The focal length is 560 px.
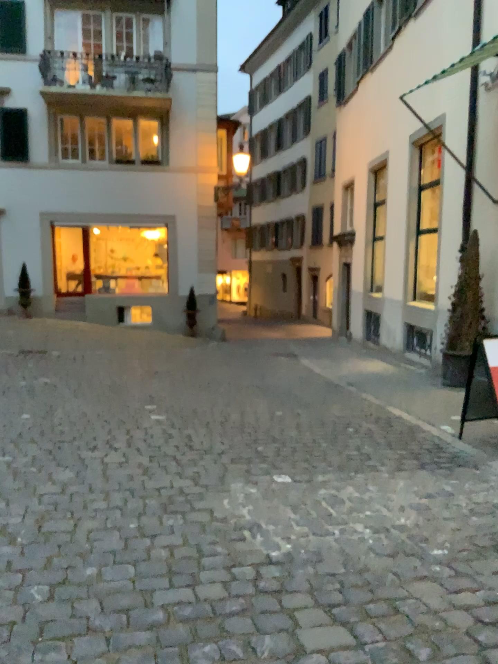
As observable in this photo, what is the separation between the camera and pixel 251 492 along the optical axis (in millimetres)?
3545

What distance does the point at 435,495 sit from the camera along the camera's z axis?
3.78m

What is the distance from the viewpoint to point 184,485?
142 inches

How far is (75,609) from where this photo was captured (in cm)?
220

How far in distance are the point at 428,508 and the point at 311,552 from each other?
111cm

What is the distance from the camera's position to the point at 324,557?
2.76 meters

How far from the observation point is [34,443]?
430 cm

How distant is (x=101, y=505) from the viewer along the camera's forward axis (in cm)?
320

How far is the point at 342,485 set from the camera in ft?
12.6

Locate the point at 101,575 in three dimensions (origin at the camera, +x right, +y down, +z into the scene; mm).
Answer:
(-645, 1103, 2455)

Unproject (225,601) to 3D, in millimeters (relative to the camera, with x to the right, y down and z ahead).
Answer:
(-92, 1146, 2312)

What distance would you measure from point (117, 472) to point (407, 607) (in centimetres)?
211

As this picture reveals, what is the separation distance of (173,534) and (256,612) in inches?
30.2

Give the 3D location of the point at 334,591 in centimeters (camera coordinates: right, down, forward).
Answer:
(38, 117, 245)

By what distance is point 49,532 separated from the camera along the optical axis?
285cm
